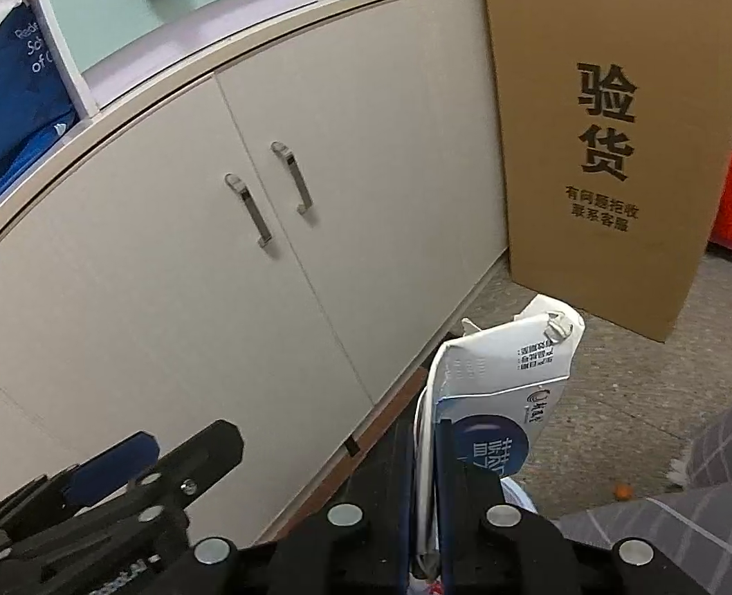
Operator: Give me the range from the camera to the surface at <117, 527>. (in inches) Format: JSON
Robot: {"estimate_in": 3.3}
Operator: Give me the range from the camera to the flattened white-and-blue carton seen at <501, 377>. (in inches) Format: JSON
Robot: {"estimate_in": 5.1}
Operator: Give me the range from the camera to the surface at <257, 10>. (in inches) Format: JSON
Robot: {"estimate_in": 18.9}
Operator: Give me the range from the camera to the surface at <714, 382>. (in inches) Format: JSON
Robot: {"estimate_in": 27.5}
